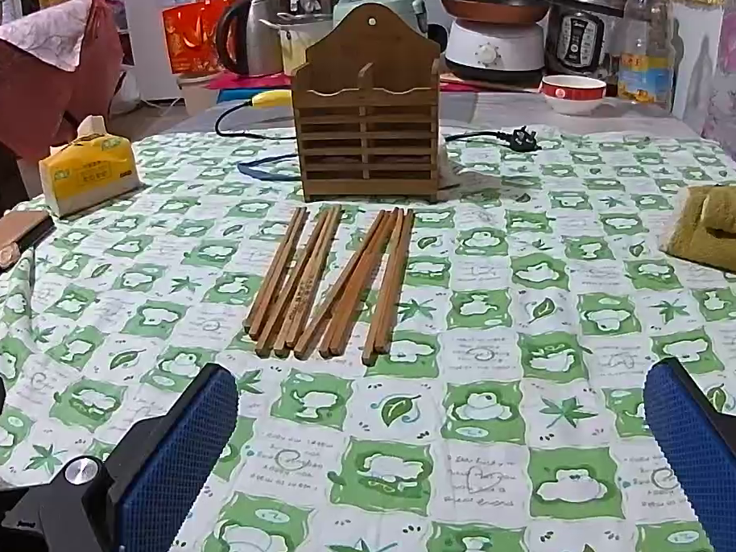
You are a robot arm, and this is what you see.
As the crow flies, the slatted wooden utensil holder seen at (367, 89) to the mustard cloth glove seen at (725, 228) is 35.0 cm.
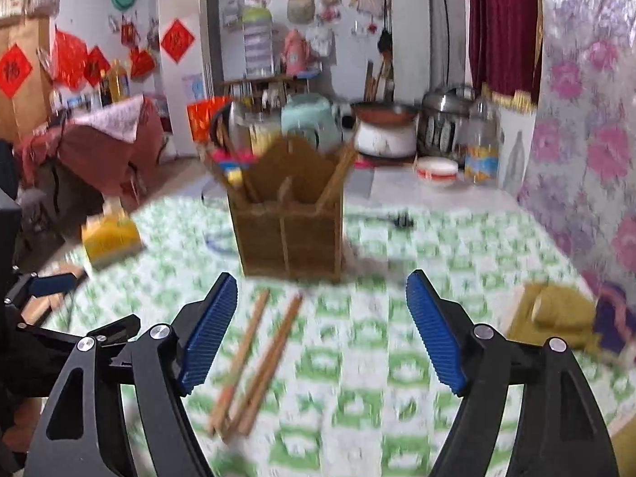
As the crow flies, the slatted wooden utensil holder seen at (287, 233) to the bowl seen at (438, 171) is 50.1 cm.
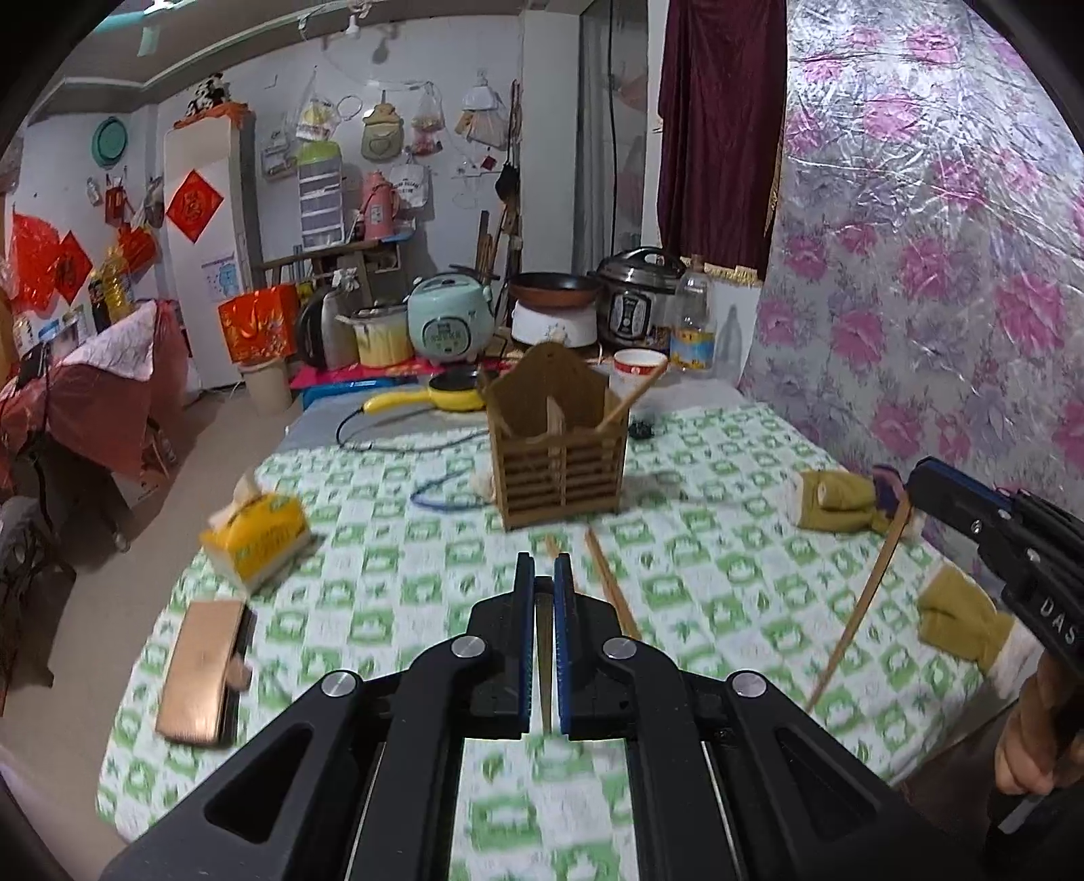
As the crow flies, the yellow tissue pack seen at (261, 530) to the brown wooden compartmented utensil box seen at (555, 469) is 33.2 cm.
